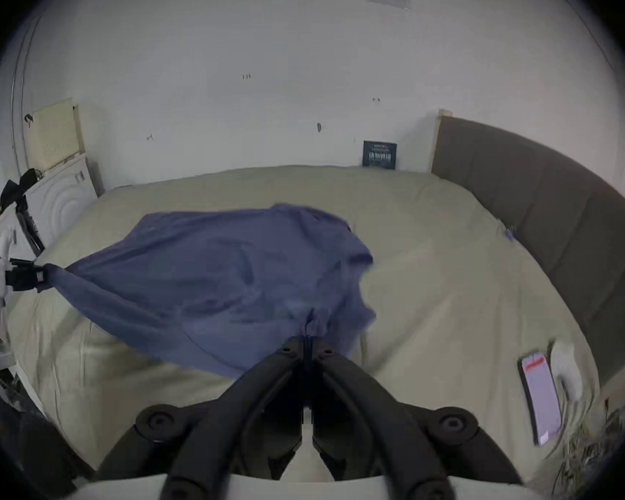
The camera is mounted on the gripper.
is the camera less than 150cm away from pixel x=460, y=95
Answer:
yes
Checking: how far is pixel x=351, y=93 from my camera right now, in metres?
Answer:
0.767m
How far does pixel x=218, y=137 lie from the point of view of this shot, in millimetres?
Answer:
884mm
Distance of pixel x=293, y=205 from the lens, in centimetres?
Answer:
56.7cm
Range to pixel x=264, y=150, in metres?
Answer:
0.937m
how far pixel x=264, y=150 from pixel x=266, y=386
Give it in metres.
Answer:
1.054m
